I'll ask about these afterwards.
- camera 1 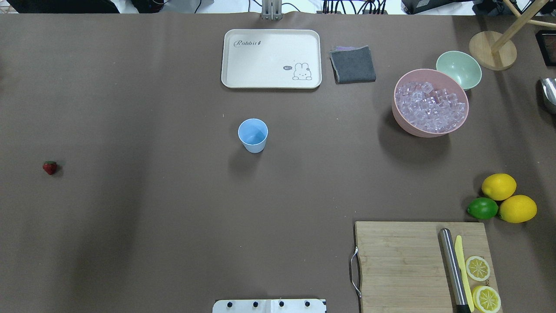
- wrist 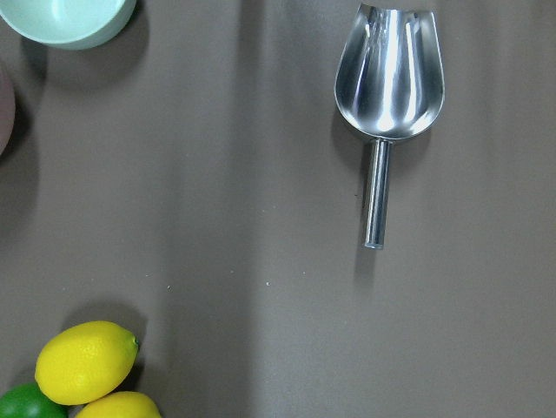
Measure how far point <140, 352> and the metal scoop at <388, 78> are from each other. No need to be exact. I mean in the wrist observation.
The distance is about 351 millimeters.
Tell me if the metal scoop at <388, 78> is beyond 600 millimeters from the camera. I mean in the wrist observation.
No
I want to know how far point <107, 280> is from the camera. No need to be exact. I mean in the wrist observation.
Looks like 397 millimeters.
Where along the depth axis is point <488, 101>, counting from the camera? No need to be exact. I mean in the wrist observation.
Around 384 millimeters.
